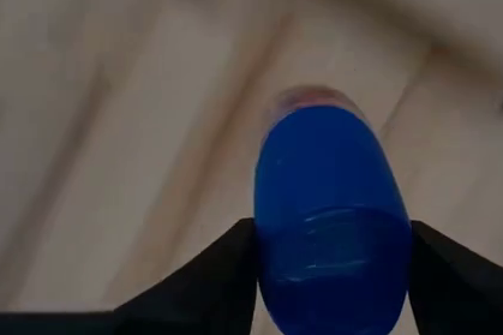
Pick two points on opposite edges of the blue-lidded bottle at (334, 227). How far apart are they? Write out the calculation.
Real size ~ 3.7 cm
Edges: (255, 233), (410, 223)
Size in pixels = sqrt((410 - 255)**2 + (233 - 223)**2) = 155 px
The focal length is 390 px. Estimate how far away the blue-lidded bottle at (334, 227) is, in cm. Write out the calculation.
Depth = focal length * real size / size in pixels = 390 * 3.7 / 155 = 9.3 cm
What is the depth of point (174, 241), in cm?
22.9
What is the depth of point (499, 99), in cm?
23.2
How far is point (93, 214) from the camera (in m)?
0.221
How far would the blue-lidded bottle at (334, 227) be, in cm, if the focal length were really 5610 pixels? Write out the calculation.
Depth = focal length * real size / size in pixels = 5610 * 3.7 / 155 = 133.9 cm
